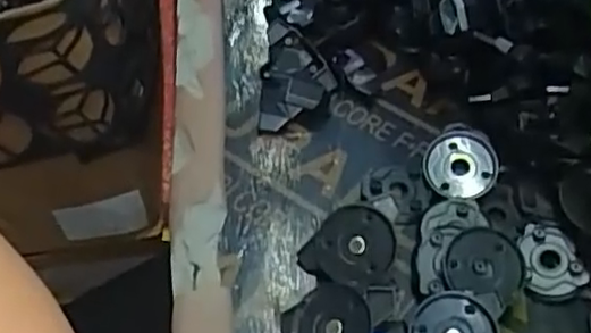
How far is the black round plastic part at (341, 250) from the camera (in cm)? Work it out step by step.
Opposite edges: (297, 252), (395, 252)
Physical size ≈ 5.4 cm
Size in the image = 395 - 297 = 98 px
Focal length ≈ 750 px
Depth = focal length · physical size / size in the image = 750 · 5.4 / 98 = 41.3 cm
